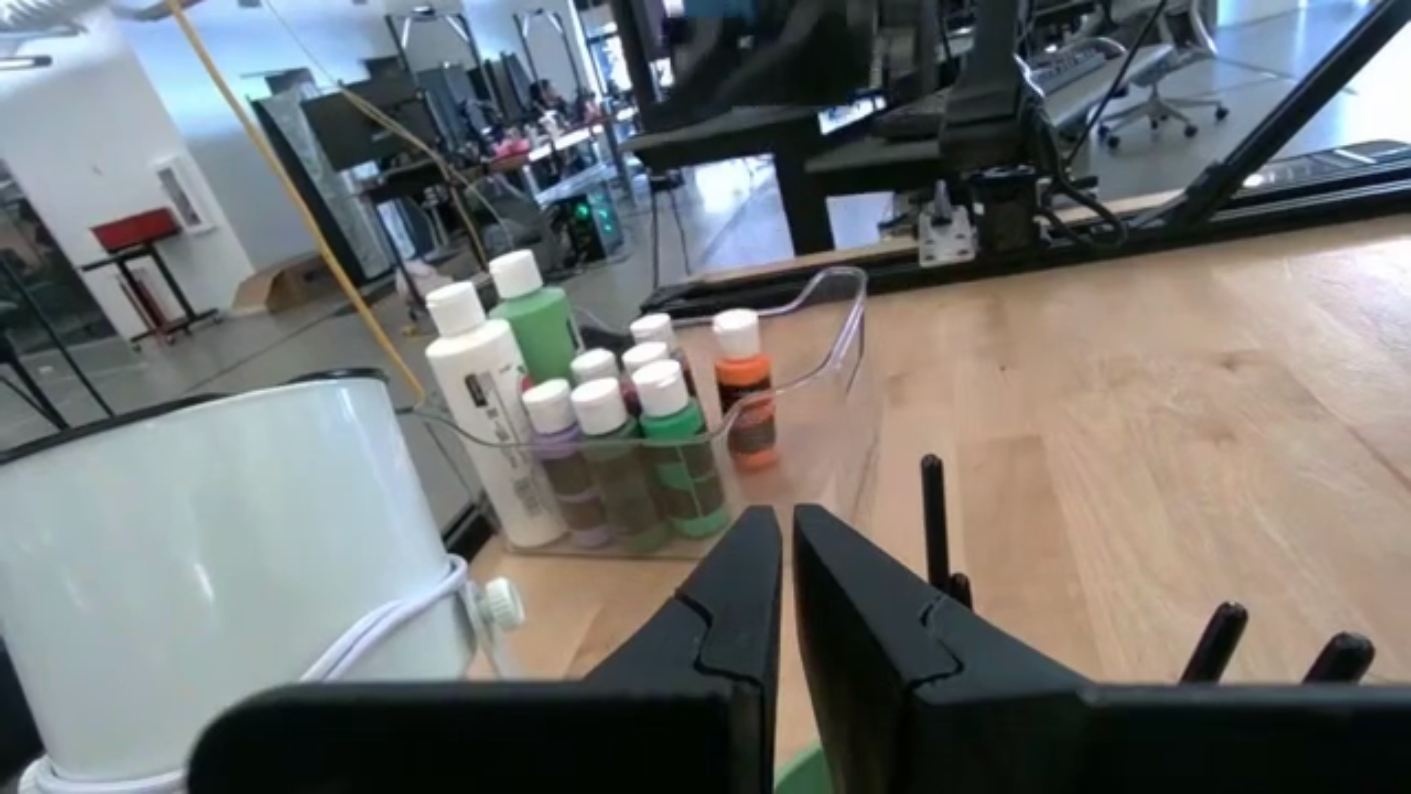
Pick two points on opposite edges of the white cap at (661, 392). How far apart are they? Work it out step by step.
Physical size ≈ 3.0 cm
Endpoints: (654, 362), (668, 416)
Size in the image = √((668 − 654)² + (416 − 362)²) = 56 px
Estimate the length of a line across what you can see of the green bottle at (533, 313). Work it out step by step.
Physical size ≈ 7.9 cm
Endpoints: (499, 258), (569, 370)
Size in the image = √((569 − 499)² + (370 − 258)²) = 132 px
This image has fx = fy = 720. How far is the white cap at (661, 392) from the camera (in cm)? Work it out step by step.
Depth = focal length × physical size / size in the image = 720 × 3.0 / 56 = 38.6 cm
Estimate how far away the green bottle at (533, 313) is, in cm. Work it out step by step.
Depth = focal length × physical size / size in the image = 720 × 7.9 / 132 = 43.1 cm
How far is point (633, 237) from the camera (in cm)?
471.0
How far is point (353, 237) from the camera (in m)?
4.725
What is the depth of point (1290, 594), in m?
0.281
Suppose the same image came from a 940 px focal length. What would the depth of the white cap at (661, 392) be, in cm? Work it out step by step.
Depth = focal length × physical size / size in the image = 940 × 3.0 / 56 = 50.4 cm
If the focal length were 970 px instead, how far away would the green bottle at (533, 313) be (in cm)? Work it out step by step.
Depth = focal length × physical size / size in the image = 970 × 7.9 / 132 = 58.1 cm
